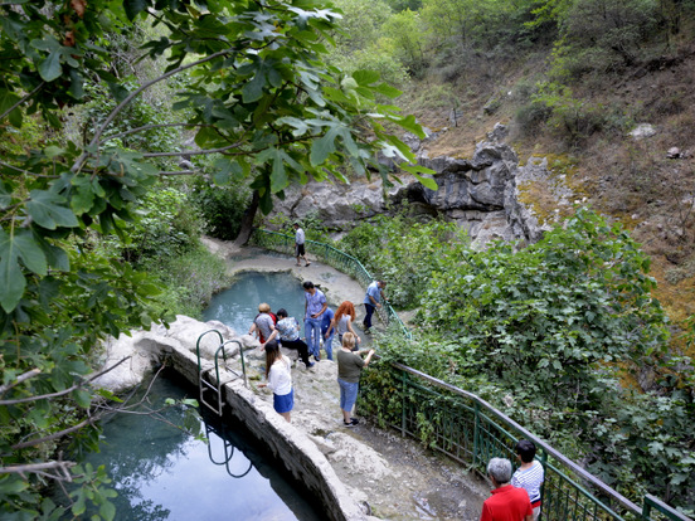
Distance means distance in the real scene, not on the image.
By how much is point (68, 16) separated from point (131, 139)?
11148 millimetres

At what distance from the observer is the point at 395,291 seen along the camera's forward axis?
12419 millimetres

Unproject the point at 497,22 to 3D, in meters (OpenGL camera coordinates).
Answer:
(6.84, 10.83, -20.00)

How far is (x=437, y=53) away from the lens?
74.9 feet

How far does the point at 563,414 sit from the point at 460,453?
1389 mm

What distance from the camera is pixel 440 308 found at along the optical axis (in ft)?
24.0

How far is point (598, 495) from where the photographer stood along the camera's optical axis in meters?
5.25

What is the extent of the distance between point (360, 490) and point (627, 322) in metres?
4.24

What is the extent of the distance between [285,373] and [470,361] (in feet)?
8.36

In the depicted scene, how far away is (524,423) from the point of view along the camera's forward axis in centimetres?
518

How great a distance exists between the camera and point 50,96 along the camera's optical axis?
2.62 metres

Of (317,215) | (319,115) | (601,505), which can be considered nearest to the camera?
(319,115)

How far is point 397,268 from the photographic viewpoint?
1289 cm

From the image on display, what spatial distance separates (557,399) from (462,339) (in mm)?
1453

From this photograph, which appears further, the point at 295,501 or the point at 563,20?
the point at 563,20

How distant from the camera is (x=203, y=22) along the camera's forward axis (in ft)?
8.19

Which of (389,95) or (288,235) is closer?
(389,95)

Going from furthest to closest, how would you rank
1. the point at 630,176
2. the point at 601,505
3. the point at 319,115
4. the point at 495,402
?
the point at 630,176 > the point at 495,402 > the point at 601,505 > the point at 319,115

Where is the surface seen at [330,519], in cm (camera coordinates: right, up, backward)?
(-19, -291, -501)

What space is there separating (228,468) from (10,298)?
5843 millimetres

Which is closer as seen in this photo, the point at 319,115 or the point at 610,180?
the point at 319,115

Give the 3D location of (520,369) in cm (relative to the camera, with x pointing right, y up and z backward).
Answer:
(242, -152, -615)

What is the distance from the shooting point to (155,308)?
132 inches
